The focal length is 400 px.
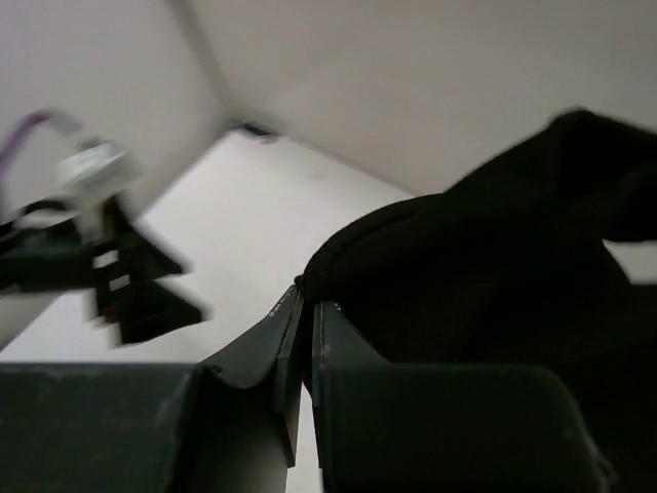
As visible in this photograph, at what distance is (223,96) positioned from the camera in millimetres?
883

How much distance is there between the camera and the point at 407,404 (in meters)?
0.033

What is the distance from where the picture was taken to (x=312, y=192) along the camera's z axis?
0.782m

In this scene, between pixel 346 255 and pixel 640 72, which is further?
pixel 640 72

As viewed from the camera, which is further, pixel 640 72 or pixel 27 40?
pixel 27 40

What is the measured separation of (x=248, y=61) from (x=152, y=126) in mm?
247

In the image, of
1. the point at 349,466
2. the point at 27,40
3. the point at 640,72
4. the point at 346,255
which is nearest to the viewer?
the point at 349,466

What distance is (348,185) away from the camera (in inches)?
30.37

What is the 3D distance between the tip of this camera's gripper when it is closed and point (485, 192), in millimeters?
86

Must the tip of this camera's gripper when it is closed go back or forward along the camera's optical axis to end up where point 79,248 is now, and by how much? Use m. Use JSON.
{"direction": "forward", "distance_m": 0.182}

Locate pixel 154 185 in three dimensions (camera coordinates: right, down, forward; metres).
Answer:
(-0.376, -0.145, 0.863)

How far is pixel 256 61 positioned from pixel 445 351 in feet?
2.193

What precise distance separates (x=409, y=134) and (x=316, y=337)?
1.773 feet

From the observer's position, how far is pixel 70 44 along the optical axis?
63.1cm

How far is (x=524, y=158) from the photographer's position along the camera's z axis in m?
0.176

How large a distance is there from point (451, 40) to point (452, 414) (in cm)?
48.3

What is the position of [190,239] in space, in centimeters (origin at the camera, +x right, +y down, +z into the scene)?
(-27.1, -2.5, 78.6)

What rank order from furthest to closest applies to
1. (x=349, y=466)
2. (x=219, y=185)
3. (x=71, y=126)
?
(x=219, y=185), (x=71, y=126), (x=349, y=466)

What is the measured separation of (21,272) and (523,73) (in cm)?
50.0

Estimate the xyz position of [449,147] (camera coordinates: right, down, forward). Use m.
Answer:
(0.168, -0.147, 0.559)

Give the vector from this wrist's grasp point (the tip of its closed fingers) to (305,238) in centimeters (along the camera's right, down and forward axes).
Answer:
(-3.6, -4.2, 57.9)

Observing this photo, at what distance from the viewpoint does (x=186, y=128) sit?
2.826 ft

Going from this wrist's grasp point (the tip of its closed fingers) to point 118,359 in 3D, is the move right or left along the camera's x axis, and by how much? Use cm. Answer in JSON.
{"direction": "left", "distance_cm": 35.3}

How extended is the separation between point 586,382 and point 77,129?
807 mm

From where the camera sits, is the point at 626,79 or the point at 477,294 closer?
the point at 477,294

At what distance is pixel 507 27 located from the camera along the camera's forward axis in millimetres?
387

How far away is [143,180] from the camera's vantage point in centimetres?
83.6
